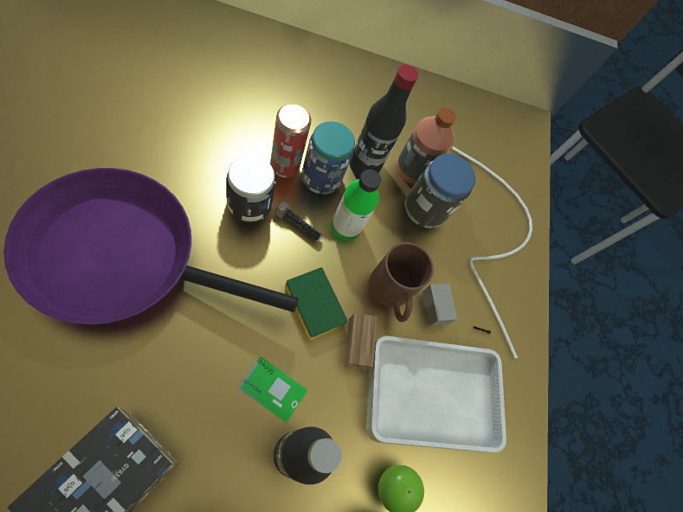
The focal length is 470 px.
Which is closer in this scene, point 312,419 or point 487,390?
point 312,419

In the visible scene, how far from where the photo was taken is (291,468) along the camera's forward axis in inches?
19.81

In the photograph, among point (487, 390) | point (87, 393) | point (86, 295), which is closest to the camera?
point (87, 393)

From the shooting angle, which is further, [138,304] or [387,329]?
[387,329]

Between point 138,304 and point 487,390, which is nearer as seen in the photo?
point 138,304

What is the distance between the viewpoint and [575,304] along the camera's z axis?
1.895m

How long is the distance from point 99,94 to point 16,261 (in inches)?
12.87

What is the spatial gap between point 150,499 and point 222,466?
0.094 m

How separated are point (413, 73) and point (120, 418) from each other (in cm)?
58.0

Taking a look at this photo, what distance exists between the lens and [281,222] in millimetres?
777

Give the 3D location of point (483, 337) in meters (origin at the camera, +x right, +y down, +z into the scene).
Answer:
(0.236, 0.136, 0.777)

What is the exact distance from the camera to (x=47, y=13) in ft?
2.737

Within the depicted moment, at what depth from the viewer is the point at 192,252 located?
725mm

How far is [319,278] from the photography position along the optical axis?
2.385ft

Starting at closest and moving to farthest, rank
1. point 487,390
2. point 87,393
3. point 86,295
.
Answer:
point 87,393, point 86,295, point 487,390

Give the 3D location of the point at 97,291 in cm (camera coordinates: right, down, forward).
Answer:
(-34.9, 5.0, 66.9)

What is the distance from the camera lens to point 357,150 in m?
0.799

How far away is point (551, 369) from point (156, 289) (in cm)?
155.9

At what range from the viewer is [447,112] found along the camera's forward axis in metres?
0.743

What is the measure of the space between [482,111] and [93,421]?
0.885 m

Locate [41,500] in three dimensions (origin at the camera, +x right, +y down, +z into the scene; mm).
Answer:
(-322, 262, 503)

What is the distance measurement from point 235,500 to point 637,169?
1648 millimetres

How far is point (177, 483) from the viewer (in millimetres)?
604
